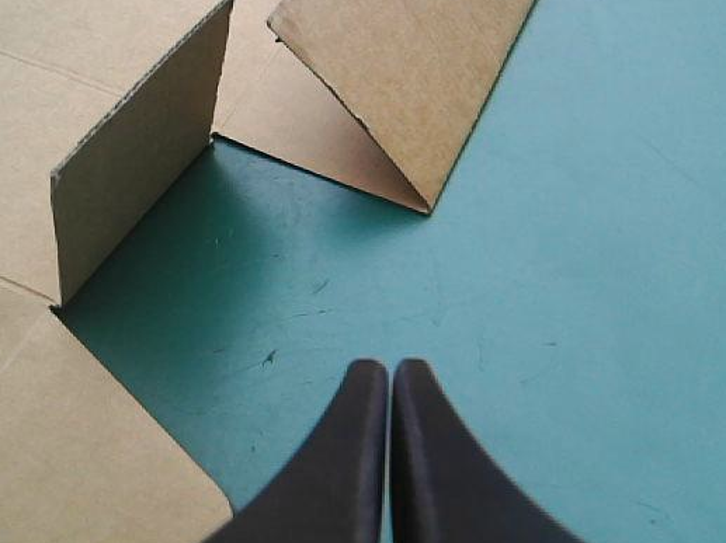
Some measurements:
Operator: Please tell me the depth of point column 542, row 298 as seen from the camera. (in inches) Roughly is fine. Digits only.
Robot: 10
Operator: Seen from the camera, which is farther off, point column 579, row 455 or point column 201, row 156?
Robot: point column 201, row 156
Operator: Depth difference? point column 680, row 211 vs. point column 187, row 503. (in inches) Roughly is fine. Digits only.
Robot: 2
